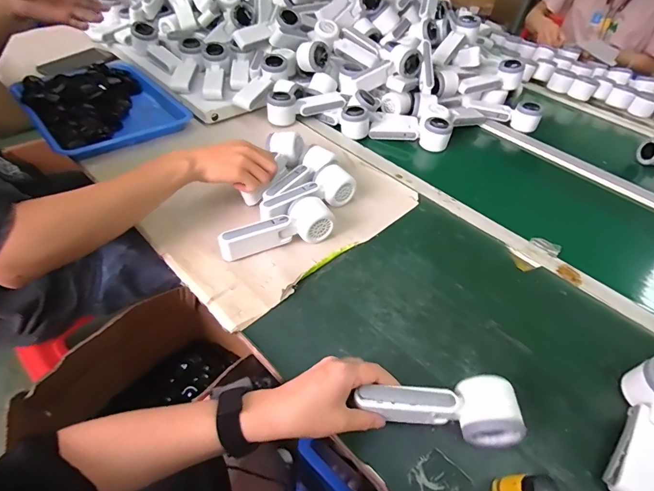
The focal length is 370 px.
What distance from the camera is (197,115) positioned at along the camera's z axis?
0.777 meters

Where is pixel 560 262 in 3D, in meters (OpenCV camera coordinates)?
(0.363, 0.027, 0.580)

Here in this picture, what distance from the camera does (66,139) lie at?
2.194ft

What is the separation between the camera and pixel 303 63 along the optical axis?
0.848m

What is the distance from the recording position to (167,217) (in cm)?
62.1

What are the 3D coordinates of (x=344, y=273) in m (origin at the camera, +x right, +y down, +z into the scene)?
(0.025, 0.041, 0.531)

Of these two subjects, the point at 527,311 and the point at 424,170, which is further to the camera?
the point at 424,170

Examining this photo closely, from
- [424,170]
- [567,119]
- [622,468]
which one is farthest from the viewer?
[567,119]

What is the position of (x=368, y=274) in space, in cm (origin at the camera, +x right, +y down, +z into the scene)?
(6.0, 4.1, 53.3)

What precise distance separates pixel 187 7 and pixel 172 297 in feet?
2.430

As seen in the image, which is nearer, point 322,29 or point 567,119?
point 322,29

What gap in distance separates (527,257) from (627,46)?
4.256 feet

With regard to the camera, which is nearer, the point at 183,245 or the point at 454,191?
the point at 183,245

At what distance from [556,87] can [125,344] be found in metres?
1.327

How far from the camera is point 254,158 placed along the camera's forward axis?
56.0 cm

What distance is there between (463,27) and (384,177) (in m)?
0.564

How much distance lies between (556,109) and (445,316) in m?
0.909

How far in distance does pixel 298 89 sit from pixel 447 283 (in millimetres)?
538

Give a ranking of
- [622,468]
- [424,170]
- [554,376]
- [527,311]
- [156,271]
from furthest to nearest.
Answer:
[424,170] → [156,271] → [527,311] → [554,376] → [622,468]

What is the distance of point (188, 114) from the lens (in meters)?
0.758

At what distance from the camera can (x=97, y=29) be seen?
0.961 metres

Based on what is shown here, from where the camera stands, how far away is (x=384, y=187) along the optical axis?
26.57 inches

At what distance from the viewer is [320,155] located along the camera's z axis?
642 mm
